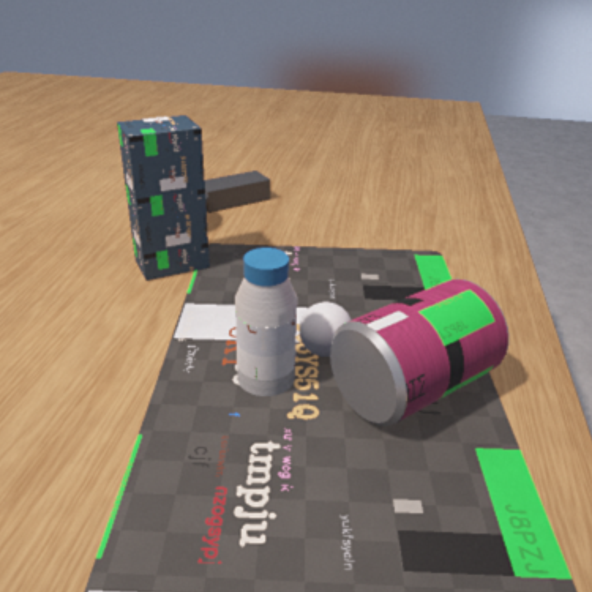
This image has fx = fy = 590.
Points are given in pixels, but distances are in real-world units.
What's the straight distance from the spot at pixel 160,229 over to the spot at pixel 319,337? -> 0.196m
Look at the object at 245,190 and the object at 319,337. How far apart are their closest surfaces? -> 0.273m
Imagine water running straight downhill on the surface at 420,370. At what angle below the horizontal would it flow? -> 61 deg
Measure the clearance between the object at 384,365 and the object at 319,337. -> 0.016m
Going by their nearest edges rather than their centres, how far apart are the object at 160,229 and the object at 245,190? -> 0.094m
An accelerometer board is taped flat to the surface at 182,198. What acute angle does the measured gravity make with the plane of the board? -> 0 deg
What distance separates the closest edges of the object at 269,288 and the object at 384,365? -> 0.026m
